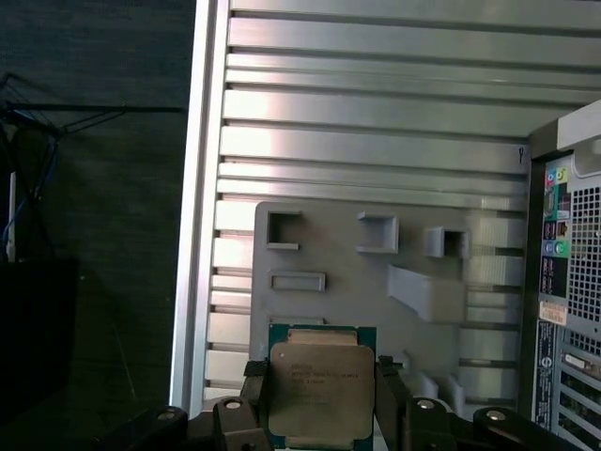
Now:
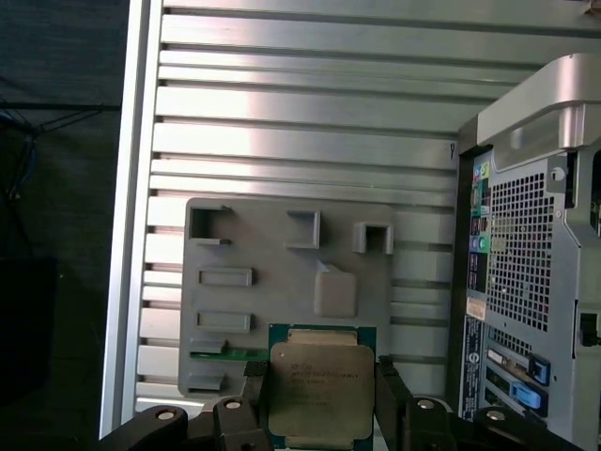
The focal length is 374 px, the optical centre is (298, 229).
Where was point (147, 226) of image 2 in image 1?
[215, 231]
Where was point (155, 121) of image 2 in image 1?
[222, 125]
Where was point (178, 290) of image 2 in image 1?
[247, 295]
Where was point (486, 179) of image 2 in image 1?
[564, 184]
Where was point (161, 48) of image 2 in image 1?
[227, 51]
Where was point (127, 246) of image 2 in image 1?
[194, 250]
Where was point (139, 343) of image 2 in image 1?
[206, 348]
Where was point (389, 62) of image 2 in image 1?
[457, 66]
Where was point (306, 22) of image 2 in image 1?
[374, 25]
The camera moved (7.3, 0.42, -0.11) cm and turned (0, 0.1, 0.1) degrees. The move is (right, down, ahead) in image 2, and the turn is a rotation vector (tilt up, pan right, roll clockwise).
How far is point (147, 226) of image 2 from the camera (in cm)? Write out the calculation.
Same point in image 1: (215, 231)
Lens distortion: small
Corrected for the turn = (215, 231) rotated by (0, -0.1, -0.1) degrees = (214, 231)
Disparity in x = 214 − 147 = 67 px
Pixels from centre = 214 − 298 = -84 px
Depth = (focal length × move right − pixels from centre × move ahead) / disparity = (374 × 7.3 − (-84) × (-0.11)) / 67 = (2730.2 − 9.24) / 67 = 2720.96 / 67 = 40.6 cm
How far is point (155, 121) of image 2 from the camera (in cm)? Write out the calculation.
Same point in image 1: (222, 125)
Lens distortion: small
Corrected for the turn = (222, 125) rotated by (0, -0.1, -0.1) degrees = (221, 125)
Disparity in x = 221 − 155 = 66 px
Pixels from centre = 221 − 298 = -77 px
Depth = (focal length × move right − pixels from centre × move ahead) / disparity = (374 × 7.3 − (-77) × (-0.11)) / 66 = (2730.2 − 8.47) / 66 = 2721.73 / 66 = 41.2 cm
